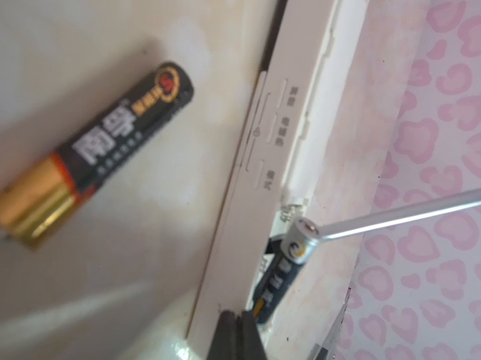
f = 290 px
[request] If pixels are streamed from the bottom row upward, does the long white face-down remote control @ 305,105 arrive before the steel shaft @ 436,206?
[reply] No
[request] With x increasing toward the image's left edge, which of the steel shaft @ 436,206 or the long white face-down remote control @ 305,105 has the smaller x?
[reply] The steel shaft
[request] Scanning the picture left to right like English text, which would you reach first, the steel shaft @ 436,206 or the long white face-down remote control @ 305,105?
[reply] The long white face-down remote control
